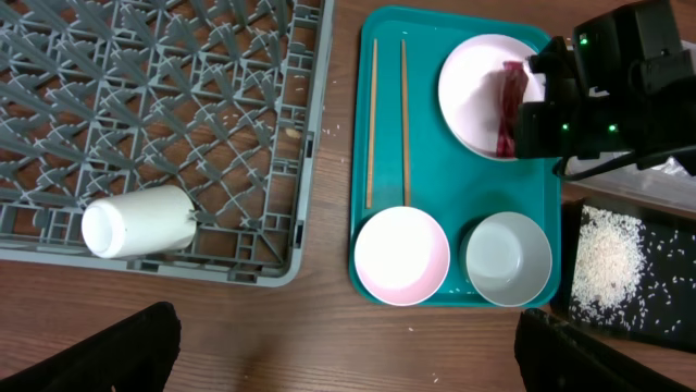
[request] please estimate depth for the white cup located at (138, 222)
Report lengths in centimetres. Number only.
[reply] 33.9
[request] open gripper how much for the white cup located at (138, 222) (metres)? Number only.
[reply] 0.064
